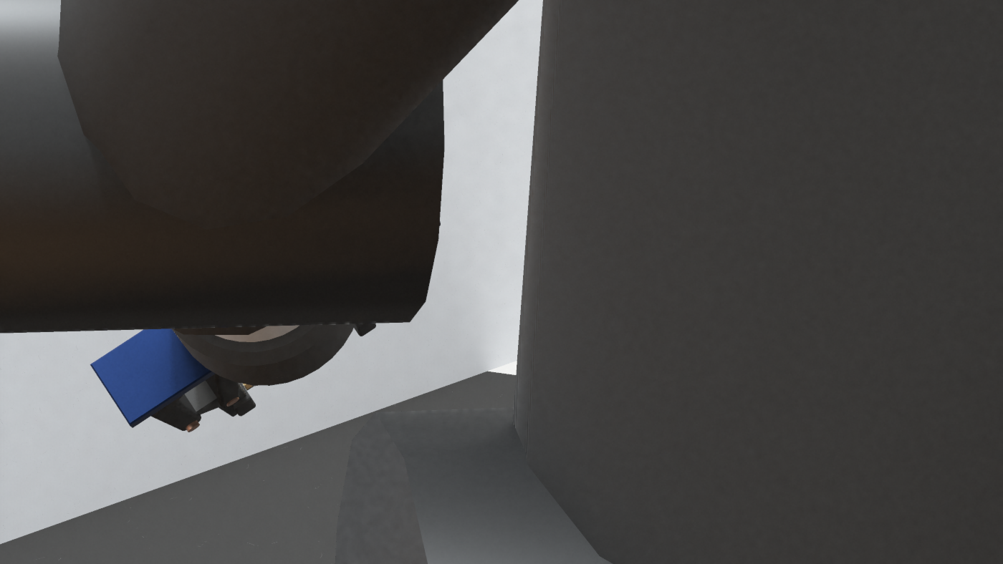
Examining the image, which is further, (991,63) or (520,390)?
(520,390)

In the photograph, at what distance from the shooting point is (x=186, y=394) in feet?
2.32

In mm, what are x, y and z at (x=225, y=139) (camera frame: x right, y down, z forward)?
(-51, -26, 407)

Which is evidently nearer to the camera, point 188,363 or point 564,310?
point 564,310

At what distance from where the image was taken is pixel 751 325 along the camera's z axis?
0.23m

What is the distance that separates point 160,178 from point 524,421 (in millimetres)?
183

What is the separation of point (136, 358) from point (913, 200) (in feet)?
1.51

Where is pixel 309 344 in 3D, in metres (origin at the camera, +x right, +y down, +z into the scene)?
(-0.054, 0.018, 0.618)

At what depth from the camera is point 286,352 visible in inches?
24.29

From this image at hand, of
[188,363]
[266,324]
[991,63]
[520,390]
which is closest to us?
[991,63]

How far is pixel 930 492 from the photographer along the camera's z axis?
0.24 m

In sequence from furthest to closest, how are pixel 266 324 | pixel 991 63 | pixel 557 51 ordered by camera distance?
pixel 266 324 → pixel 557 51 → pixel 991 63

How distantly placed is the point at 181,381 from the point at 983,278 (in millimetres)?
451

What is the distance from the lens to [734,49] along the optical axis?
0.22 m

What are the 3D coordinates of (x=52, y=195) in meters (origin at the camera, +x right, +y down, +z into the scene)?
(-0.089, -0.017, 0.438)

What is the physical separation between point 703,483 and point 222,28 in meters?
0.16

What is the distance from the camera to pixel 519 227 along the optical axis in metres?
5.10

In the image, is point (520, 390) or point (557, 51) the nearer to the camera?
point (557, 51)

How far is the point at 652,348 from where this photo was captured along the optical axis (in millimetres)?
237

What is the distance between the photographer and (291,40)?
366 millimetres

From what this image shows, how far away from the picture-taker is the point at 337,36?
0.36m

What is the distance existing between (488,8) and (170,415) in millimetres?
343

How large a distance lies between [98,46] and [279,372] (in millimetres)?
231
